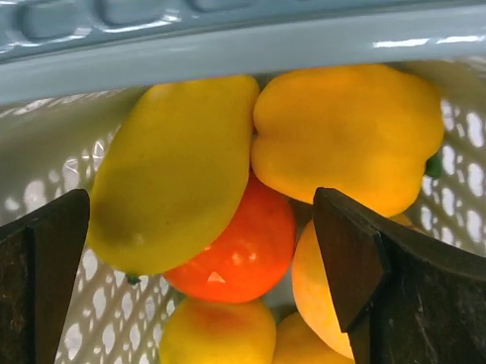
Input: how much to nudge the hand left or right for the lumpy yellow fruit seen at 351,136
In inches, please.
Output: right by 2.4
Input: Give the along-axis distance from the fingertip plane to the lumpy yellow fruit seen at 351,136. In inches, please. Number only.
Output: 0.9
Input: How far to the left or right of where the gripper is pointing is the long yellow fruit seen at 172,171? In inches, please.
Output: left by 0.4
Input: how far left or right do the fingers have to go to be in line with the orange fruit seen at 237,250
In inches, please.
Output: right by 0.6
